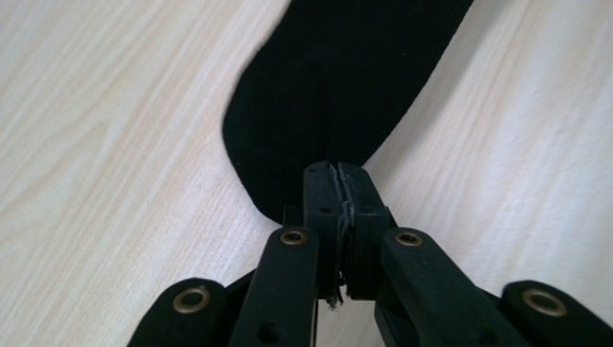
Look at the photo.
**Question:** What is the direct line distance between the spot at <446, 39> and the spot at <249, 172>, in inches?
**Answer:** 4.0 in

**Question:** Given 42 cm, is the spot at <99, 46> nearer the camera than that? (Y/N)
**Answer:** Y

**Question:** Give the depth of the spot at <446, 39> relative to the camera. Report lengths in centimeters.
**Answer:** 13.4 cm

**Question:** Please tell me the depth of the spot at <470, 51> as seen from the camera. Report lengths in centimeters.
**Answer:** 13.7 cm

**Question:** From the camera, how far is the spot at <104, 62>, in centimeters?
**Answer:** 17.8 cm

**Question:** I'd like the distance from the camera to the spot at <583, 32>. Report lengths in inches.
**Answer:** 5.1 in

